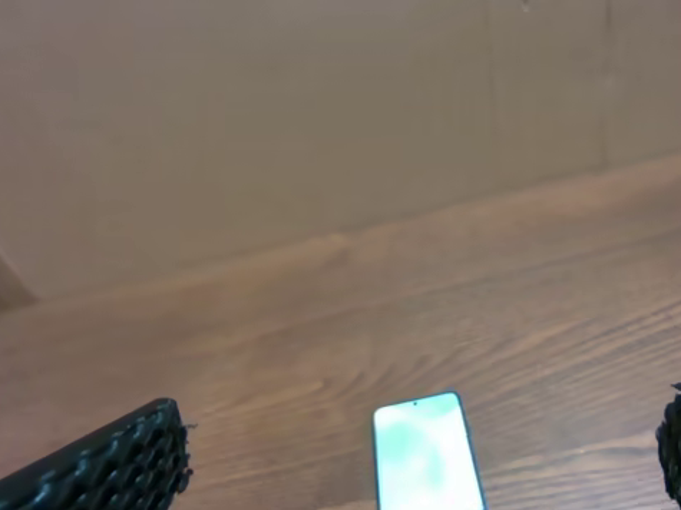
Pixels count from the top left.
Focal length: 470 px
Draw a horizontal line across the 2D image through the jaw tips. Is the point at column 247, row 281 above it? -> yes
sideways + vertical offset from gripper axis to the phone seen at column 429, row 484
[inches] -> 0.6 to the right, then 9.0 down
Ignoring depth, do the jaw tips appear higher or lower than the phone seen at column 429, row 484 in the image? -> higher
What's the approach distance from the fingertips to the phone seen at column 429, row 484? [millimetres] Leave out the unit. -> 163
